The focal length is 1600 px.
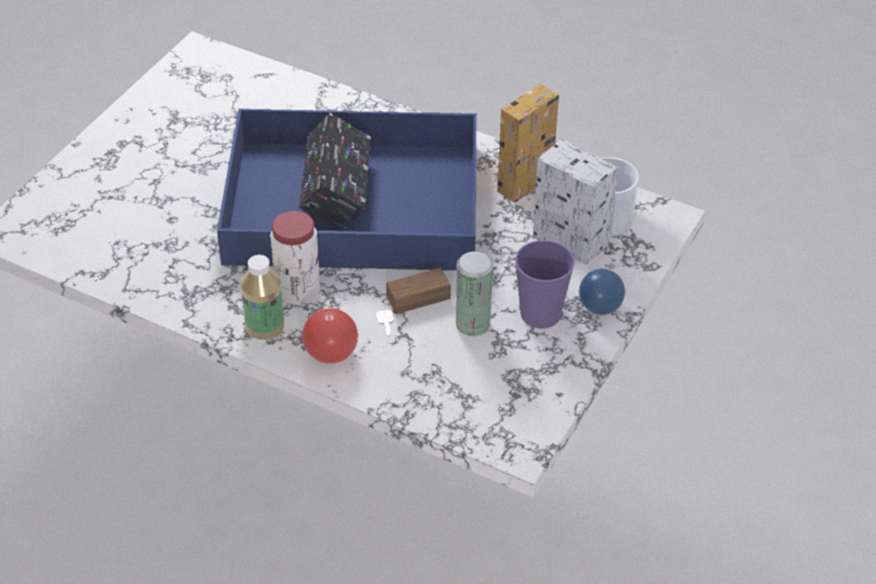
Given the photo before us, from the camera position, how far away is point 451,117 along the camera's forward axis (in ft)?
8.781

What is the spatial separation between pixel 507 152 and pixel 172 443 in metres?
1.058

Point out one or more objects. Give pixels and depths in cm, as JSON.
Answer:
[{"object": "key", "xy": [385, 319], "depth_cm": 243.8}, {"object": "cup", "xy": [543, 281], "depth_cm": 234.1}]

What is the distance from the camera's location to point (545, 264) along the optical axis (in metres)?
2.428

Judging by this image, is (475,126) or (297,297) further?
(475,126)

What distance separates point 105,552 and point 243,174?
0.838 meters

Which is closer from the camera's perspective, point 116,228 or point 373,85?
point 116,228

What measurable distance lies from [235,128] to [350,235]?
12.66 inches

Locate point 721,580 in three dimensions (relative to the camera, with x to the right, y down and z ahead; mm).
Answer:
(532, 542, 3002)

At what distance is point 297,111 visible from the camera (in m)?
2.676

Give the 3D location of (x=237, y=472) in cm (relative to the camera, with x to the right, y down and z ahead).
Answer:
(-39.7, 35.7, 317.3)

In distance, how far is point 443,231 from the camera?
2578 millimetres

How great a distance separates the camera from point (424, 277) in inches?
96.87

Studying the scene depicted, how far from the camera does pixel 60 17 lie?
4.235 metres

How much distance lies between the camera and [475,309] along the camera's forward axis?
2.373 m

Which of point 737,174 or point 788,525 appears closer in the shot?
point 788,525

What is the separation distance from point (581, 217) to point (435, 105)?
1575 millimetres

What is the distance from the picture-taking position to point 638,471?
3183 millimetres
